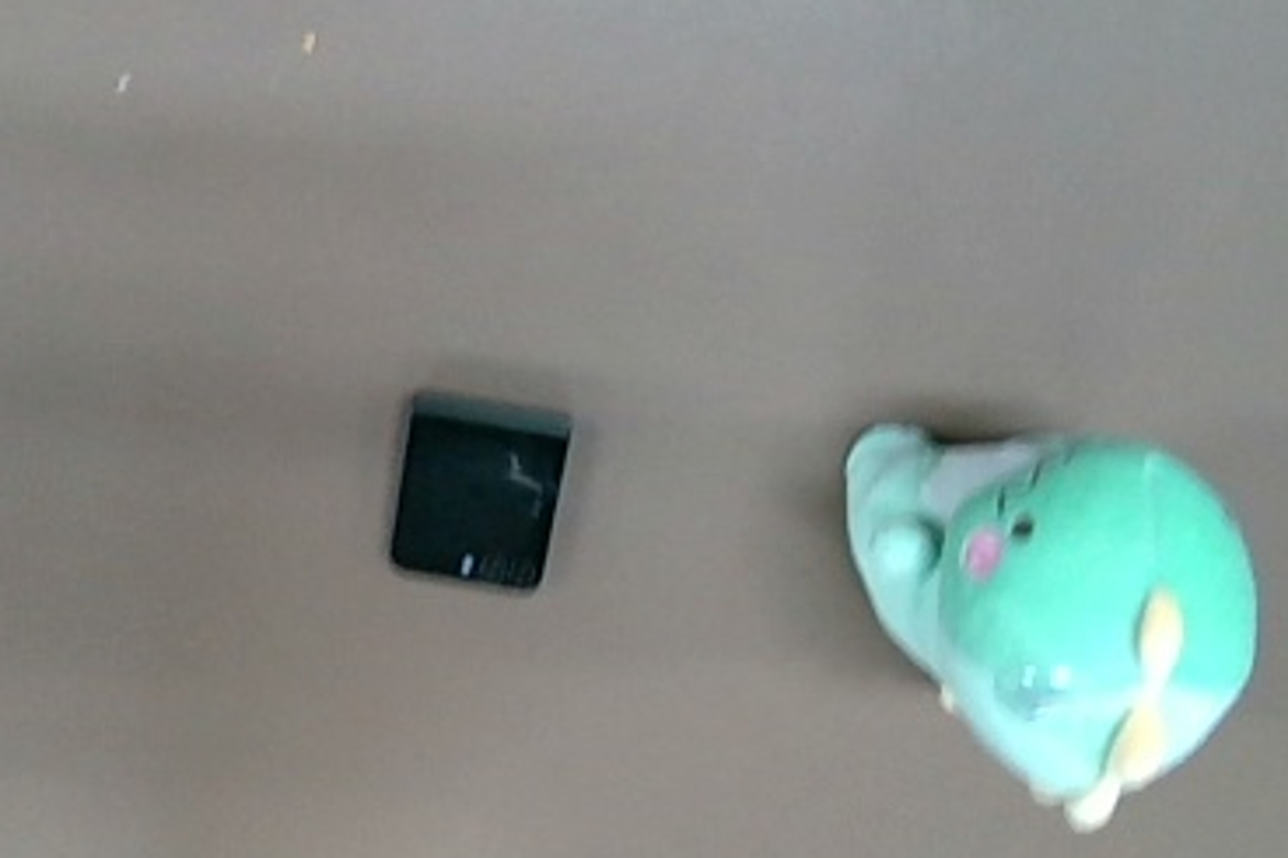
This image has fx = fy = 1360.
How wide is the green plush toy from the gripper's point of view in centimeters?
roughly 11 centimetres

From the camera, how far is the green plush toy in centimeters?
roughly 44 centimetres

